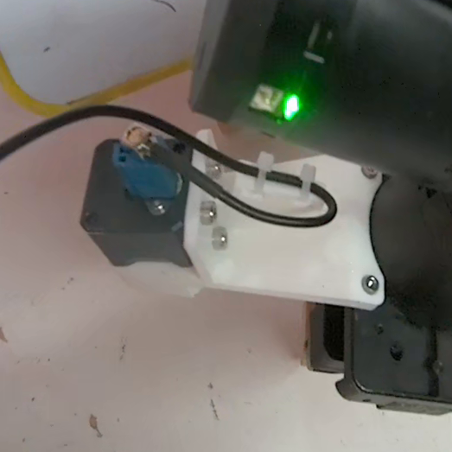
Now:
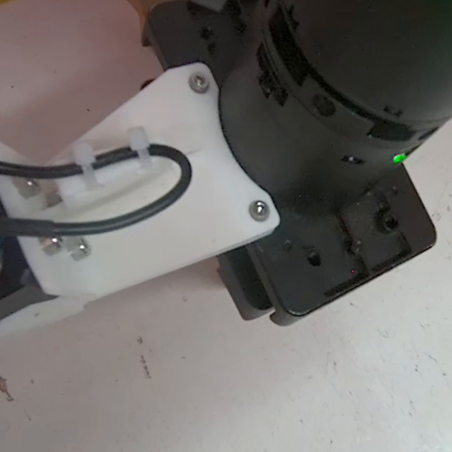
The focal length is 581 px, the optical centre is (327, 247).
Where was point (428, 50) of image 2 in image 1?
moved
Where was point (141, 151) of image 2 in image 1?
moved
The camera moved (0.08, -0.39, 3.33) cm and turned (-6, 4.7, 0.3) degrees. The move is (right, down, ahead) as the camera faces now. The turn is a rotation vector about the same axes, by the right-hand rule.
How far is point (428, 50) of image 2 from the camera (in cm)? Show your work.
In image 1: it moved, so can't triangulate
Depth ≈ 11.5 cm
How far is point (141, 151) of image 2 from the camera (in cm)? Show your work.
In image 1: it moved, so can't triangulate
Depth ≈ 15.9 cm
